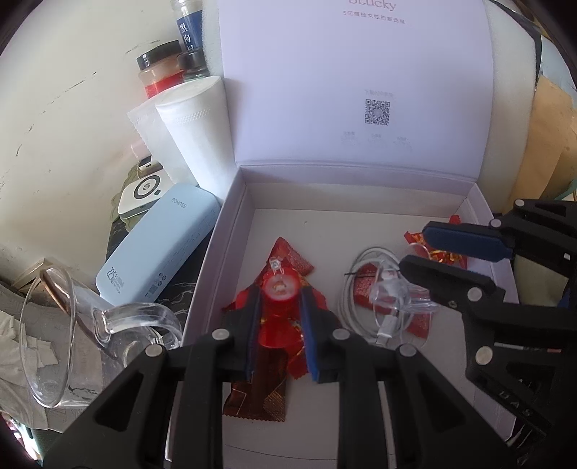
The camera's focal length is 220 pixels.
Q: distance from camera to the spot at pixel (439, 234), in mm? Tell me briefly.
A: Estimated at 103 mm.
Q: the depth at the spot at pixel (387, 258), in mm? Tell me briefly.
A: About 153 mm.
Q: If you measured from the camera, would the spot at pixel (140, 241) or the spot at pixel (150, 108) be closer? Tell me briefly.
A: It looks like the spot at pixel (150, 108) is nearer.
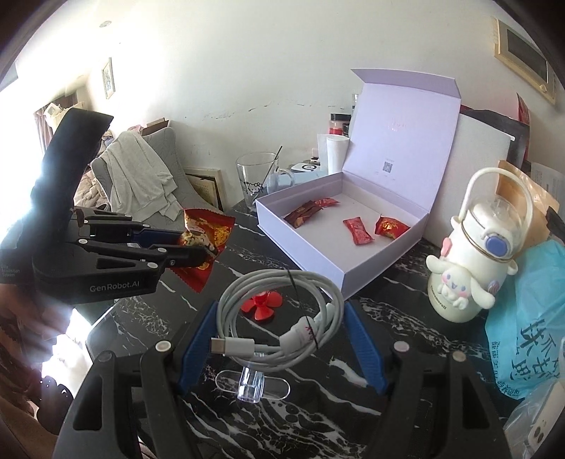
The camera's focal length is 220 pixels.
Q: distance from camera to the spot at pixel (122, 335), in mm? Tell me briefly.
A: Estimated at 237 mm.
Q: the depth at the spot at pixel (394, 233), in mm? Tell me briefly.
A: About 327 mm.
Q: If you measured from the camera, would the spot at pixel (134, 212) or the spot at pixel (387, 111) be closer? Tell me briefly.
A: It looks like the spot at pixel (387, 111) is nearer.
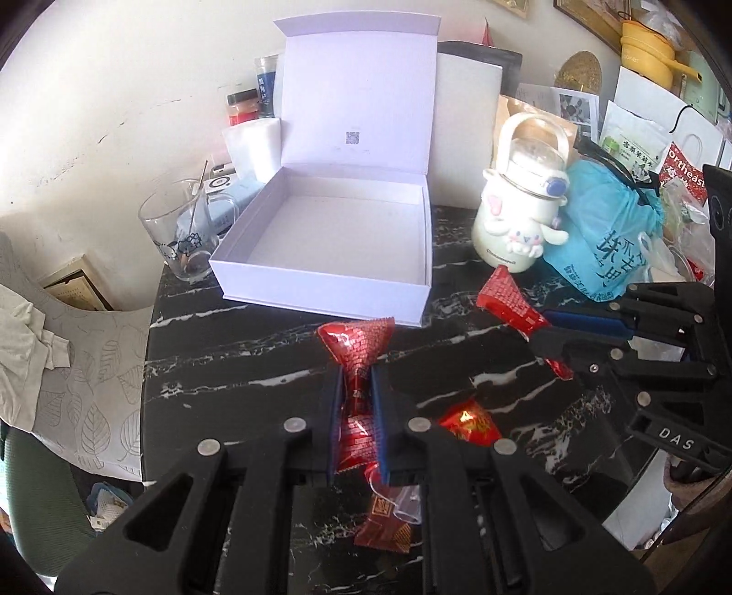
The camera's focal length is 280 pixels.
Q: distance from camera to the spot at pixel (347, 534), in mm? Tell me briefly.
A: Estimated at 154 mm.
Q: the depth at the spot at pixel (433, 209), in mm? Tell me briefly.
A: About 412 mm.
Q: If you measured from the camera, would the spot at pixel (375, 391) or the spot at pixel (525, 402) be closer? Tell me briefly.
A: It looks like the spot at pixel (375, 391) is nearer.
